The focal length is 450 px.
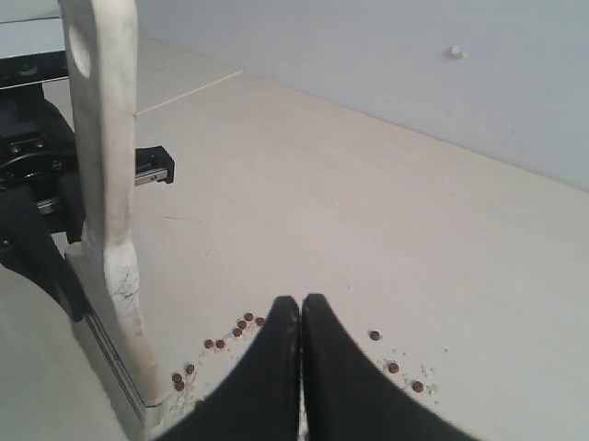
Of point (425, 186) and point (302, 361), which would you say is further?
point (425, 186)

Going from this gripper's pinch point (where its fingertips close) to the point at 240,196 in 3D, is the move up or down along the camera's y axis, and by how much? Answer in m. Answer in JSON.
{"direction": "up", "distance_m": 0.043}

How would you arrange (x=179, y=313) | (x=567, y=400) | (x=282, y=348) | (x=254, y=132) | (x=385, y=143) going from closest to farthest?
(x=282, y=348)
(x=567, y=400)
(x=179, y=313)
(x=385, y=143)
(x=254, y=132)

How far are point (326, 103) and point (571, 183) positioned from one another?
16.07 inches

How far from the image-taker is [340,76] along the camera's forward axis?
2.465 feet

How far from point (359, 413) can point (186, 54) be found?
3.880ft

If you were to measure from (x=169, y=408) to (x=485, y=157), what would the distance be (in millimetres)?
472

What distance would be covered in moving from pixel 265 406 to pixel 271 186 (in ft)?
1.79

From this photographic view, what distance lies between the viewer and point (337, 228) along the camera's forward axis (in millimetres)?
522

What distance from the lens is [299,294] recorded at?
450 mm

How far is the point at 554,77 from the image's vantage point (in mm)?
478

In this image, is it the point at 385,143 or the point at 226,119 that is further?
the point at 226,119

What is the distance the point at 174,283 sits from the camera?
1.604 feet

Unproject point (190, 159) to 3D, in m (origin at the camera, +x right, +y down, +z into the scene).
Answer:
(-0.158, -0.068, 0.705)

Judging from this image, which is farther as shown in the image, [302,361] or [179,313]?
[179,313]

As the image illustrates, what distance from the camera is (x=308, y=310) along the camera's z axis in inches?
4.24

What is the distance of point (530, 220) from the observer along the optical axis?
0.49 m

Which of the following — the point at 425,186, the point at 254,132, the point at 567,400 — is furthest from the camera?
the point at 254,132

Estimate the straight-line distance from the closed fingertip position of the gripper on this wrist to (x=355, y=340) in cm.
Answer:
29.5

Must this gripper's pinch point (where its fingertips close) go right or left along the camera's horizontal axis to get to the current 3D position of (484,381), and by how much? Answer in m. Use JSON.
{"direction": "right", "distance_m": 0.145}

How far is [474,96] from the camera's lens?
56.7cm

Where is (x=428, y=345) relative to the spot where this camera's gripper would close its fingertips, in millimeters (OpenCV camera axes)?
(112, 86, 262)

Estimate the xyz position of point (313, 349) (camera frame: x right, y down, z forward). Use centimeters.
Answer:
(0.4, 3.0, 9.2)

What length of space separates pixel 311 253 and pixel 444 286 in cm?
14.0

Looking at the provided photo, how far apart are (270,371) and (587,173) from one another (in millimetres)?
534

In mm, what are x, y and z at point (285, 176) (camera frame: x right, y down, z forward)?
(-10, -36, 628)

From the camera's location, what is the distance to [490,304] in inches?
16.04
